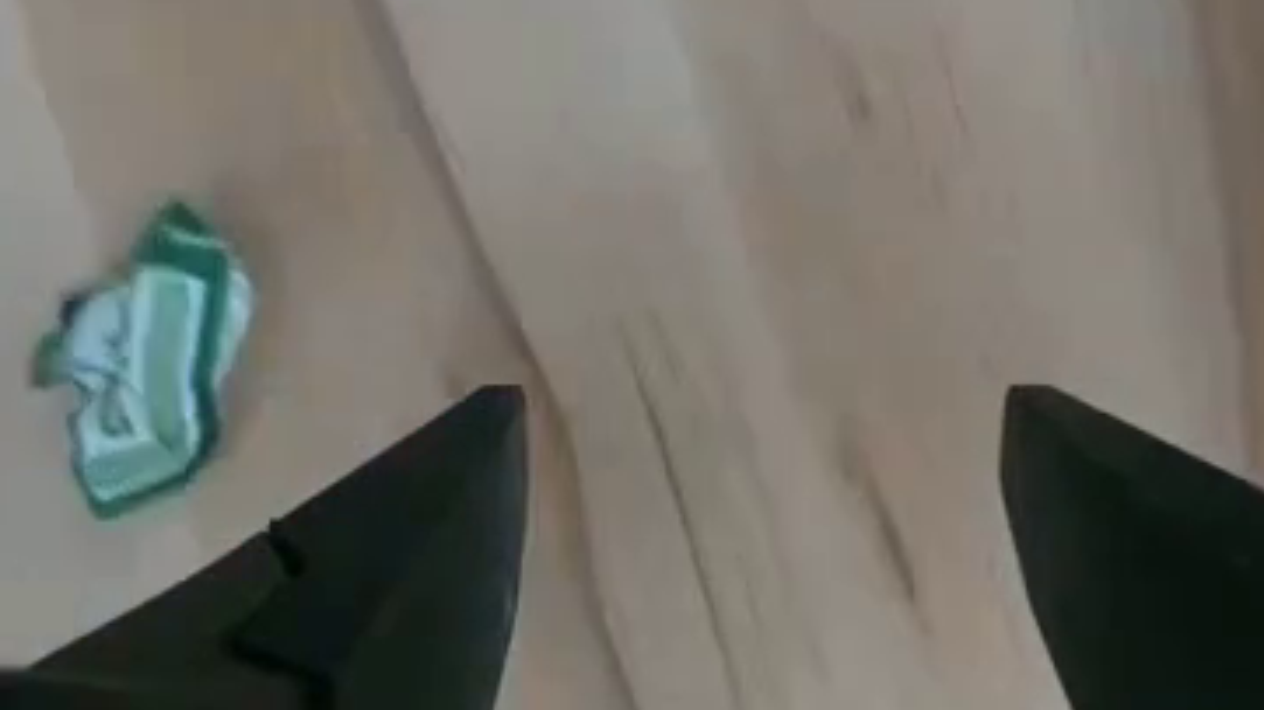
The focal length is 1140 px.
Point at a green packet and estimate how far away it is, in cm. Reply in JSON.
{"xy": [141, 348], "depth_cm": 14.5}
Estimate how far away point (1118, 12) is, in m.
0.132
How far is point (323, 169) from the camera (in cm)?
15.1
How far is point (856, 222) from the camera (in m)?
0.140
